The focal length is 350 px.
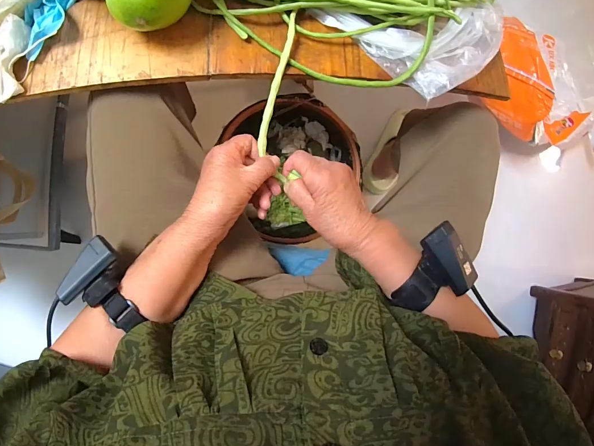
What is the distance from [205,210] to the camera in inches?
11.93

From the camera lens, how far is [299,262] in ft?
1.486

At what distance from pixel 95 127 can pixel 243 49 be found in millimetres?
186

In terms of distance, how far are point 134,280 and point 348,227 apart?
0.674ft

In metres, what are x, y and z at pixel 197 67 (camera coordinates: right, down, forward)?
(-0.096, -0.157, 0.316)

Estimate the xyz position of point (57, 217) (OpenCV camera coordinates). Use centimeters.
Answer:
(-53.1, -0.7, 64.8)

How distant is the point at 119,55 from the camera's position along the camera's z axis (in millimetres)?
302

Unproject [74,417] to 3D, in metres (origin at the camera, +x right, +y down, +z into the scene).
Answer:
(-0.136, 0.131, 0.167)

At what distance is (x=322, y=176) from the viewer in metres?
0.331

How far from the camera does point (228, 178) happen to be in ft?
1.031

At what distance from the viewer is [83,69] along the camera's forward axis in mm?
295

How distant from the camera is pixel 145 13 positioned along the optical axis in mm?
248

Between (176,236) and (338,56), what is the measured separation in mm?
249

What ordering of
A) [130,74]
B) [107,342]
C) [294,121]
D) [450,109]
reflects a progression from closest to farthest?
1. [107,342]
2. [130,74]
3. [450,109]
4. [294,121]

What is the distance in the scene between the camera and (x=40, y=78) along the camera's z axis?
0.937 feet

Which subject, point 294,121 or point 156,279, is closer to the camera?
point 156,279

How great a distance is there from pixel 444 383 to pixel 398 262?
0.151 meters

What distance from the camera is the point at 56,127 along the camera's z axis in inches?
24.57

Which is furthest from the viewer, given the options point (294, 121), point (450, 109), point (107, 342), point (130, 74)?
point (294, 121)

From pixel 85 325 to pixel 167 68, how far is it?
0.874ft

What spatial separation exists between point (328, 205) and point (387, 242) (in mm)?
70

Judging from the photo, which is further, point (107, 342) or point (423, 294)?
point (423, 294)
